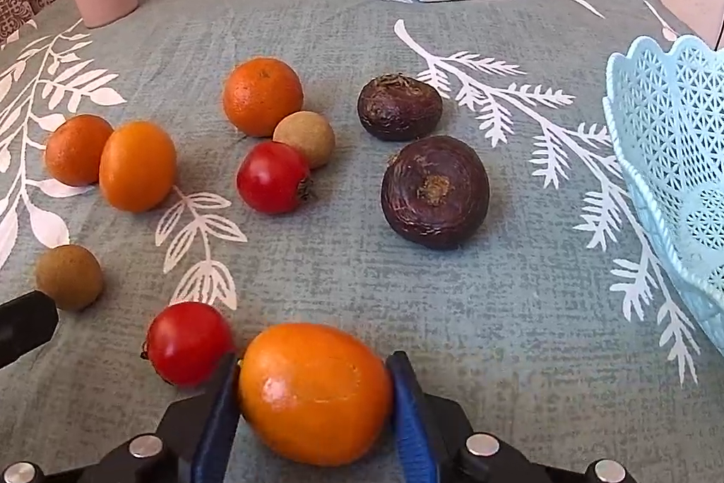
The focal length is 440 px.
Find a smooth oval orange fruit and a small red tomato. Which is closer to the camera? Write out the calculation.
Smooth oval orange fruit: at (316, 394), depth ≈ 9.8 cm
Small red tomato: at (188, 342), depth ≈ 12.1 cm
Compare the depths: 9.8 < 12.1
Closer to the camera: smooth oval orange fruit
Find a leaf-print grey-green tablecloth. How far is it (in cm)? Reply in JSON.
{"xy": [457, 302], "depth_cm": 14.1}
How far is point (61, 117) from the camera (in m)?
0.255
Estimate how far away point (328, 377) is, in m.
0.100
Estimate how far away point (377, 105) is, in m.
0.183
